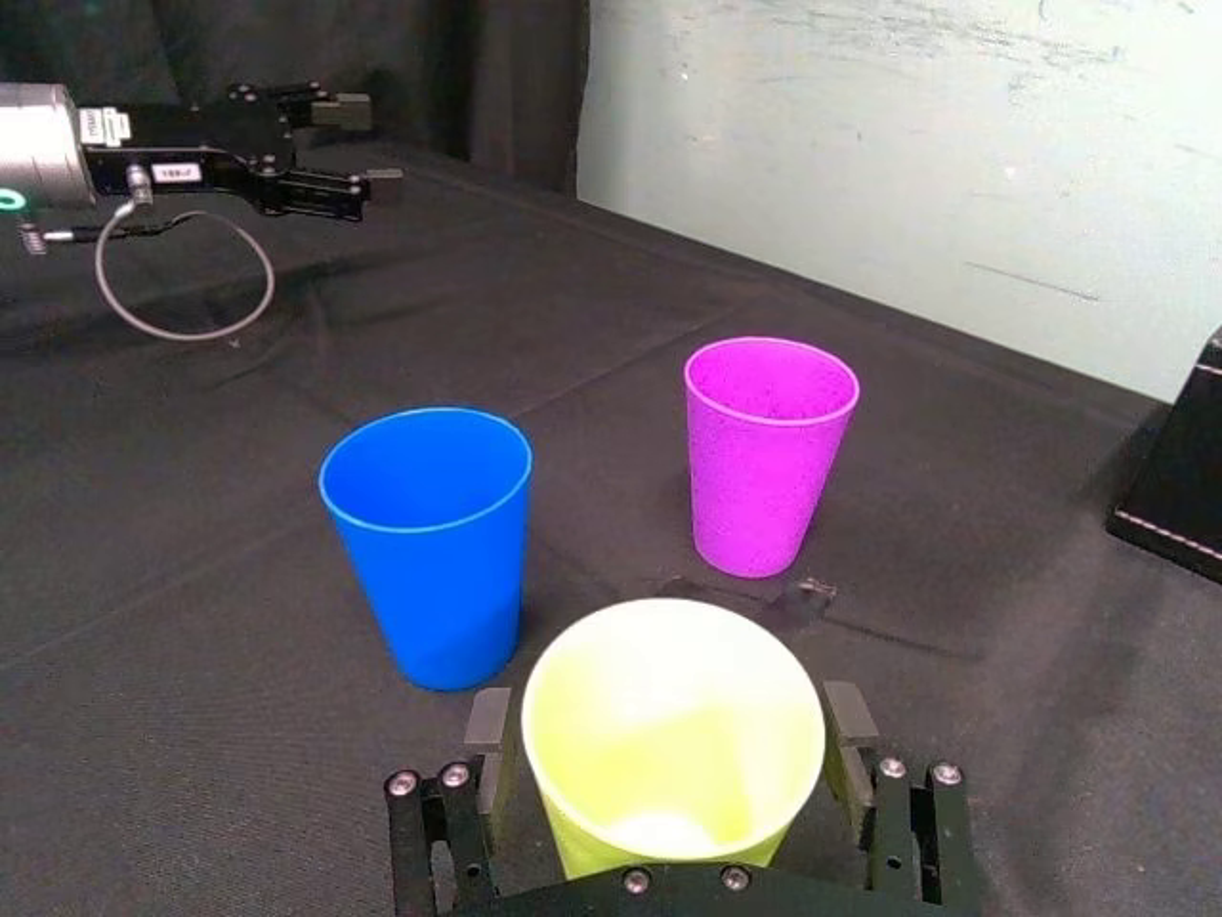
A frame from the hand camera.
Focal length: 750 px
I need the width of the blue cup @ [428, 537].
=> 5.6 centimeters
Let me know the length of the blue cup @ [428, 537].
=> 9.4 centimeters
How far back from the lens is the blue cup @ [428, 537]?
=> 20.8 centimeters
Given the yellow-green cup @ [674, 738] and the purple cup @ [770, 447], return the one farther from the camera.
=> the purple cup
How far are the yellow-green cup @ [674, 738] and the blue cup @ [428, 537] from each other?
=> 8.6 centimeters
